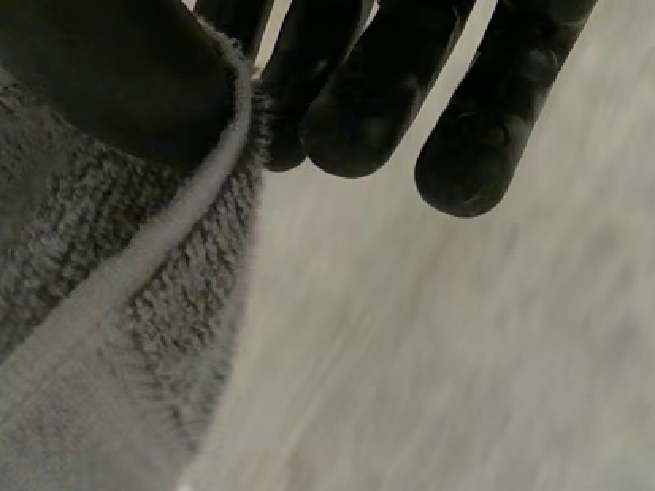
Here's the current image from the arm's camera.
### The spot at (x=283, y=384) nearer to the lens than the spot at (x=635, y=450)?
No

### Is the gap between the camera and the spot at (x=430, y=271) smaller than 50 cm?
No

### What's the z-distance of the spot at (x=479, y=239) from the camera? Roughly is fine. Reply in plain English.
The spot at (x=479, y=239) is at a depth of 64 cm.

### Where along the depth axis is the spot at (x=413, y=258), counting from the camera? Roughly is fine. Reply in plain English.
The distance between the lens and the spot at (x=413, y=258) is 66 cm.

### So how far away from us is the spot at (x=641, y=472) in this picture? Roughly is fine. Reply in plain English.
Relative to the camera, the spot at (x=641, y=472) sits at a depth of 55 cm.

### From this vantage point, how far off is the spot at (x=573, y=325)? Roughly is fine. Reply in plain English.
The range from the camera to the spot at (x=573, y=325) is 59 cm.

